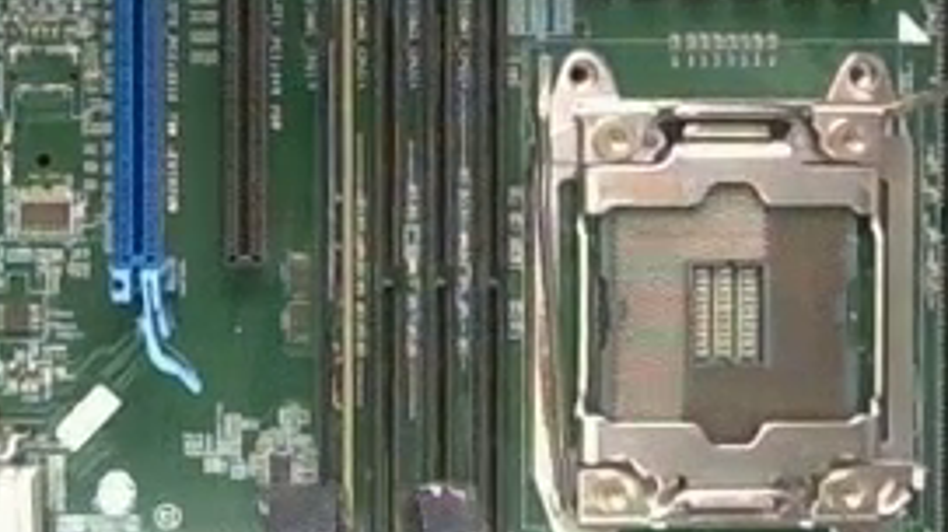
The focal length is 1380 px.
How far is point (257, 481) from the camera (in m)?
0.275
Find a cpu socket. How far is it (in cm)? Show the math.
Pixel: (722, 243)
Edge pixels: (722, 104), (727, 528)
Span in the image = sqrt((727 - 722)**2 + (528 - 104)**2) = 424 px
Actual span ~ 8.3 cm
Distance from the camera = focal length * actual span / span in the image = 1380 * 8.3 / 424 = 27.0 cm
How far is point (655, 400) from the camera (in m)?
0.272
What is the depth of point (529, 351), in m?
0.274
